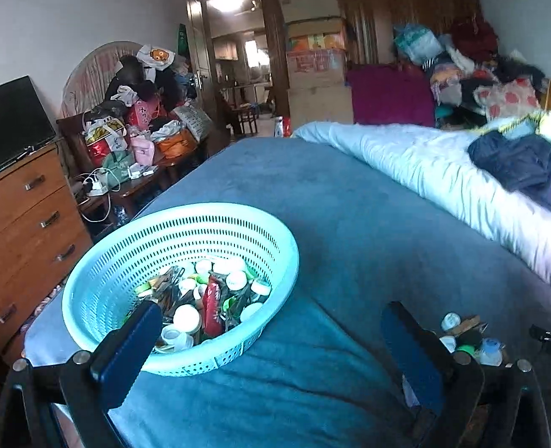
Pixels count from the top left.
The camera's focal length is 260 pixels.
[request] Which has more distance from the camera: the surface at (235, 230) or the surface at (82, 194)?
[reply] The surface at (82, 194)
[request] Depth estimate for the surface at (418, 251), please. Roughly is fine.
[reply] 0.47 m
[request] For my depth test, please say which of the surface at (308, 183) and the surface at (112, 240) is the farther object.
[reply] The surface at (308, 183)
